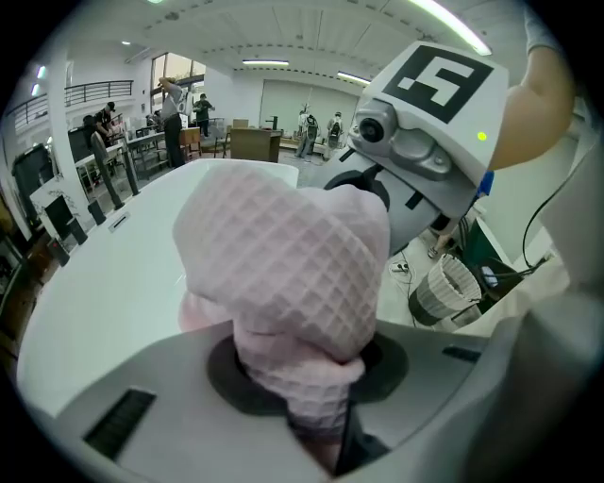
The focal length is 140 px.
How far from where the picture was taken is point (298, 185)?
2.326 meters

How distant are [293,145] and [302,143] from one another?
91.6 centimetres

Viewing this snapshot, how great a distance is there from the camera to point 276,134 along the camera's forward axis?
1.708m

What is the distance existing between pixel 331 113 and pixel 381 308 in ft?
21.416

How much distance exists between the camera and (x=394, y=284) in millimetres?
1033

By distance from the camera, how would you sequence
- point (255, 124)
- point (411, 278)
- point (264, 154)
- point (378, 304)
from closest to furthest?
1. point (378, 304)
2. point (411, 278)
3. point (264, 154)
4. point (255, 124)

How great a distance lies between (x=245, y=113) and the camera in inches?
166.68

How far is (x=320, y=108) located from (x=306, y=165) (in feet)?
10.539

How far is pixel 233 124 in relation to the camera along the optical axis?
441.0cm

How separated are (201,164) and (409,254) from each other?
2138 millimetres

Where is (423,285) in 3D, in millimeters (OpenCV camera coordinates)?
(810, 300, 759)

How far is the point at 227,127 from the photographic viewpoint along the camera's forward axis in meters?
4.511

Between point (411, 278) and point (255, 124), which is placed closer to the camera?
point (411, 278)

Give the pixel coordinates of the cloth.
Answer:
[293, 284]

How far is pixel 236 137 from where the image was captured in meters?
1.368

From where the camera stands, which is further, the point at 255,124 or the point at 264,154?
the point at 255,124

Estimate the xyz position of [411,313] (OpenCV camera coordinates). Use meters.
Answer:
(0.806, 0.537, 0.822)

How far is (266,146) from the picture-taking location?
1470 mm

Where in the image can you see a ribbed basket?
(448, 288)
